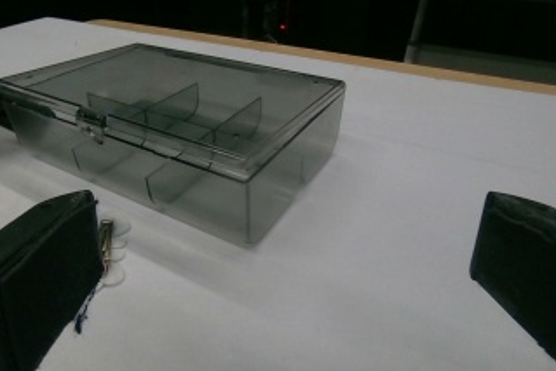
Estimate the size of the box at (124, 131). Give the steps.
Physical size ≈ 20.3 cm
Endpoints: (7, 110), (319, 167)
Apparent size = √((319 - 7)² + (167 - 110)²) = 317 px
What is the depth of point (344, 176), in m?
0.242
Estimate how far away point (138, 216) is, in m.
0.211
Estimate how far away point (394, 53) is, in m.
1.615
